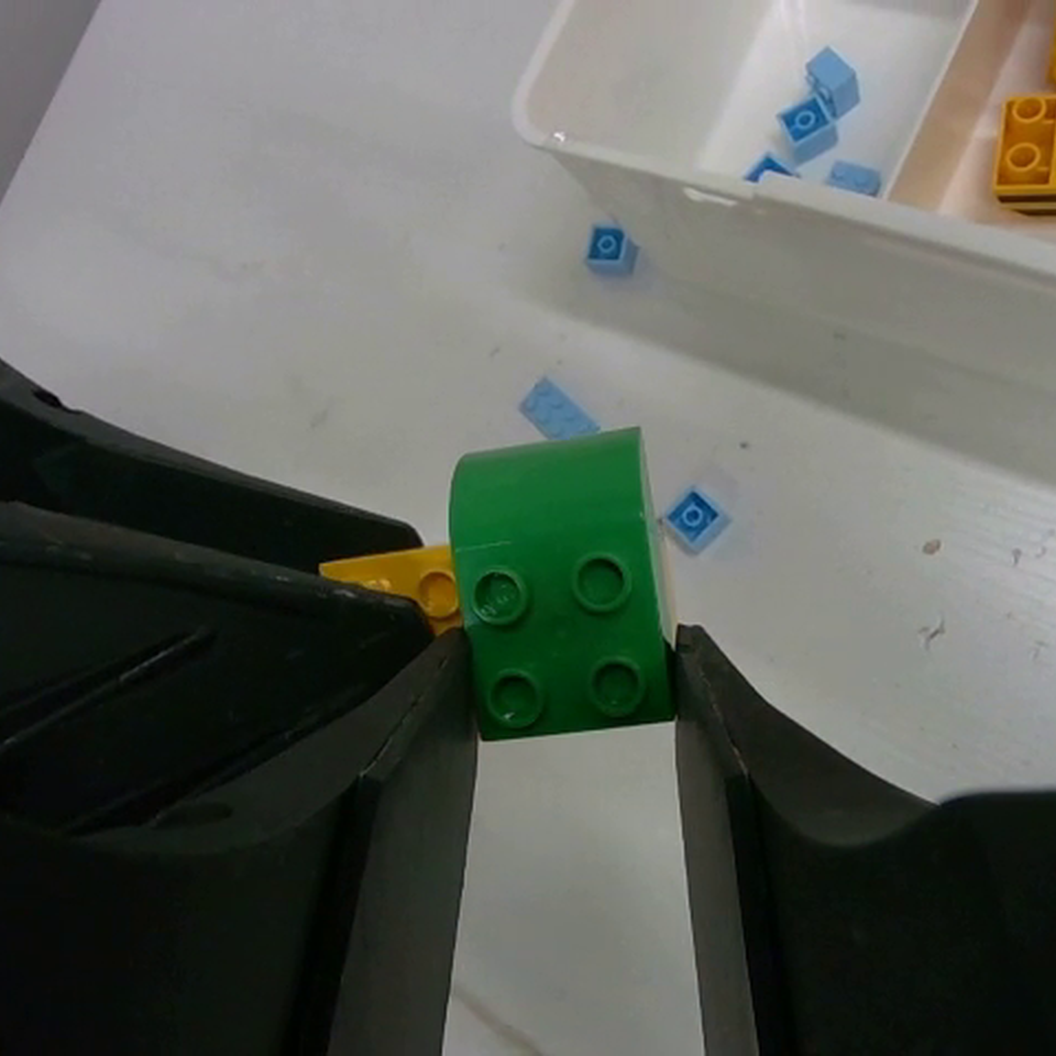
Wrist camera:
What is the true length of the green brick at (553, 529), not its size in pixels? -> 4.6 centimetres
Estimate how far from the lens the tiny light blue brick at (696, 522) is. -> 29.1 centimetres
How far from the light blue lego at (832, 78) is the green brick at (553, 529)? -> 23.8 centimetres
I need the width of the tiny light blue brick at (696, 522). -> 1.8 centimetres
How far into the scene is the light blue lego at (832, 78), counting from the camera? -> 29.3 centimetres
Could you tell me the width of the green brick at (553, 529)? -> 3.1 centimetres
